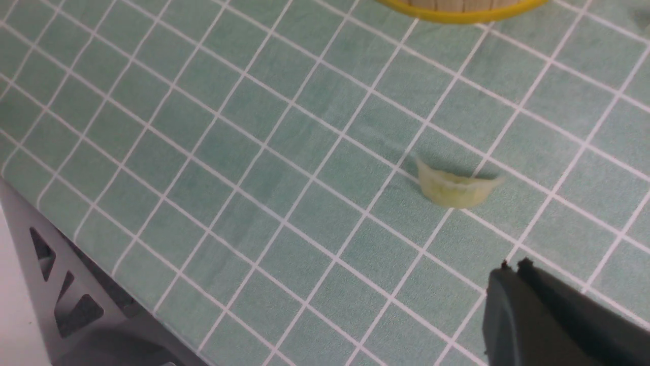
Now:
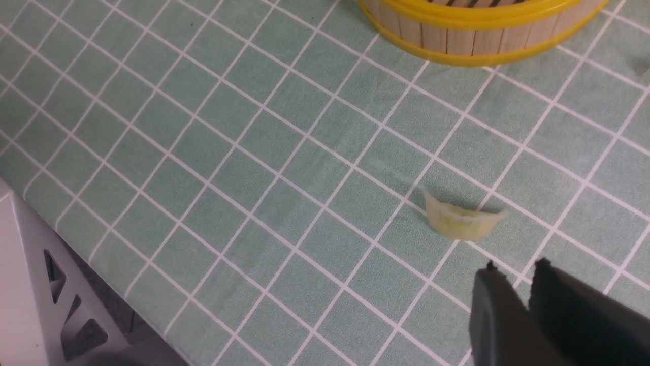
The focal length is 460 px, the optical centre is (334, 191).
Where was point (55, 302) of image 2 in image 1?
[45, 279]
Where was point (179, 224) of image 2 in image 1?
[163, 199]
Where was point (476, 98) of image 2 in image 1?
[469, 58]
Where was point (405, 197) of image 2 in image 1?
[397, 165]
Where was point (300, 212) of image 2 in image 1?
[288, 184]
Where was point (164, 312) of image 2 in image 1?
[153, 289]
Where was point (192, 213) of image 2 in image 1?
[176, 187]
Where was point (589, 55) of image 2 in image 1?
[589, 7]
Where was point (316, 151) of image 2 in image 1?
[302, 119]
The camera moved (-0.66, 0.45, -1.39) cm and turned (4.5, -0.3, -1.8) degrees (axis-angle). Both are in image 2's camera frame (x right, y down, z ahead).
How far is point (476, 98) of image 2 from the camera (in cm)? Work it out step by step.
Match in image 1: (469, 58)
Lens distortion: small
Without the rotation = (469, 58) rotated by (-4.5, 0.3, 1.8) degrees = (473, 100)
Shift in x = 473 - 476 = -3 px, too small to triangulate
Depth by eye: about 35.1 cm
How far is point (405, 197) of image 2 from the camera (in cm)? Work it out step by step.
Match in image 1: (397, 165)
Lens distortion: small
Without the rotation = (397, 165) rotated by (-4.5, 0.3, 1.8) degrees = (400, 203)
Shift in y = 203 - 197 = 6 px, too small to triangulate
Depth by eye: about 34.8 cm
